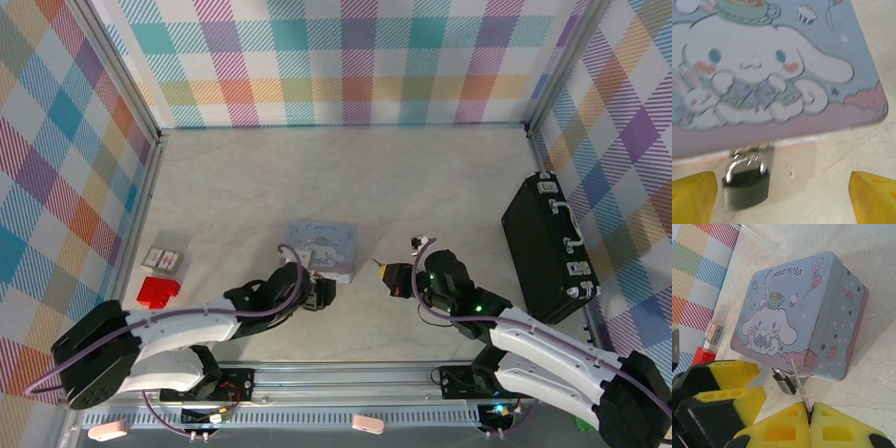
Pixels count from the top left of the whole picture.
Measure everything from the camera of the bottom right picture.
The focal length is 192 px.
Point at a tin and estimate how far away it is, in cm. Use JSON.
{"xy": [813, 302], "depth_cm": 18.6}
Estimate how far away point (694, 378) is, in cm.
23.7
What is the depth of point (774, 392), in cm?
30.9
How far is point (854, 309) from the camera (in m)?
0.217
